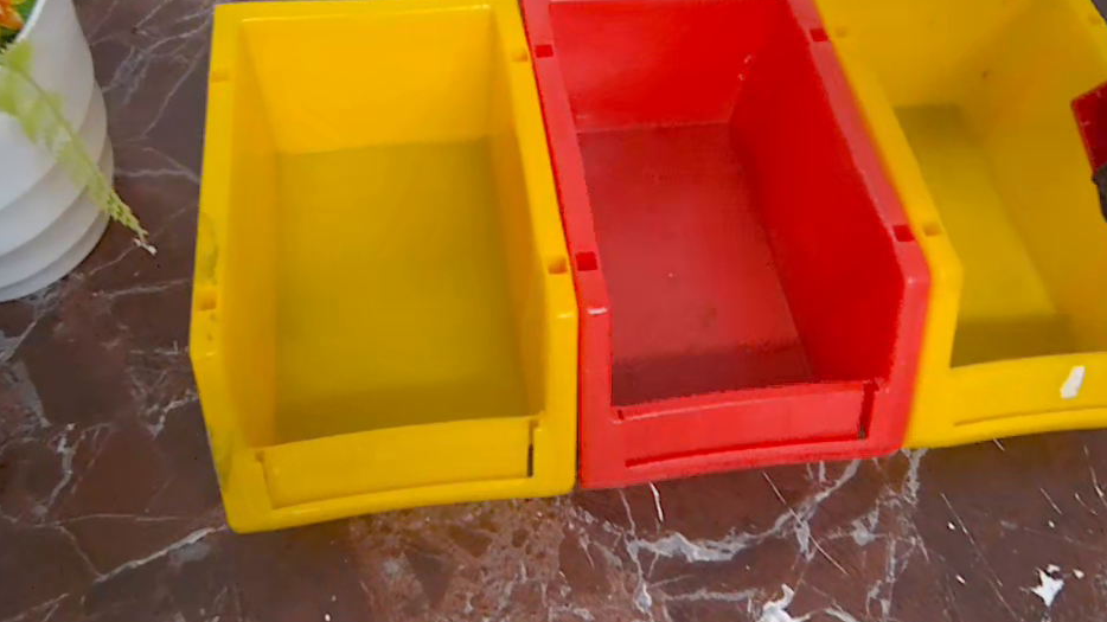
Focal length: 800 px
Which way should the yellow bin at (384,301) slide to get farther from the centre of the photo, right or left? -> Left
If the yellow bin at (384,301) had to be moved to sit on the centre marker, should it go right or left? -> Right
